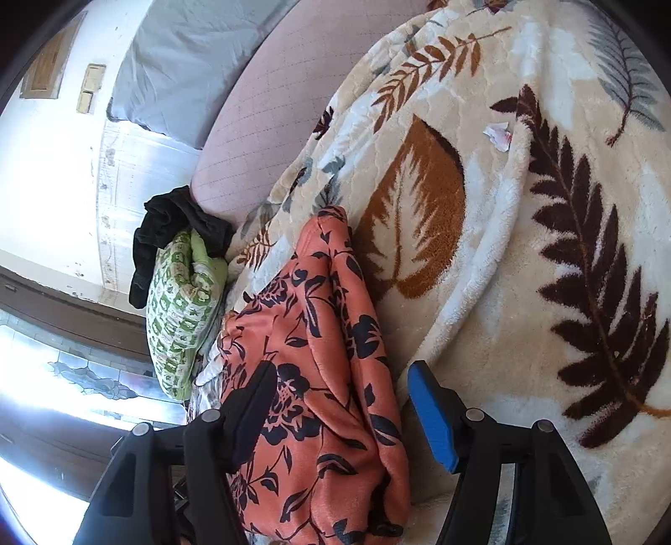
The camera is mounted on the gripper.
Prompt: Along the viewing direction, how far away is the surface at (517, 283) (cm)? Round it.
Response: Depth: 11 cm.

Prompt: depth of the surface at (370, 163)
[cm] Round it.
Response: 23 cm.

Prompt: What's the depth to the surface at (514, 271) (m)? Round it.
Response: Looks like 0.11 m.

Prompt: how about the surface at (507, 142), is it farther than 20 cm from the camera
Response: No.

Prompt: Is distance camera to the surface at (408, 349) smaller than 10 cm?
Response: No.

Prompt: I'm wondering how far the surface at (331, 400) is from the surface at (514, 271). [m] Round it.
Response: It's about 0.12 m.

